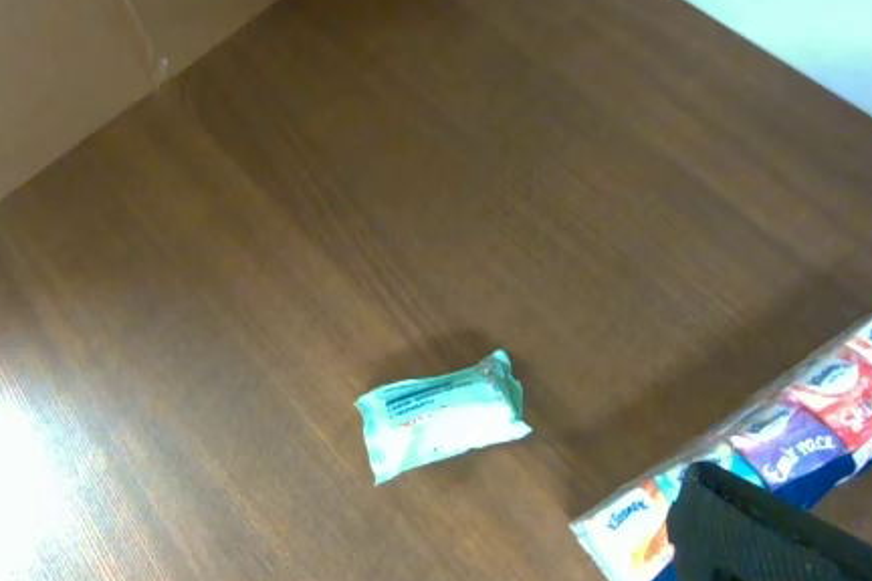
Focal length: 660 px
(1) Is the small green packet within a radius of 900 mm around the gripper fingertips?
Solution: yes
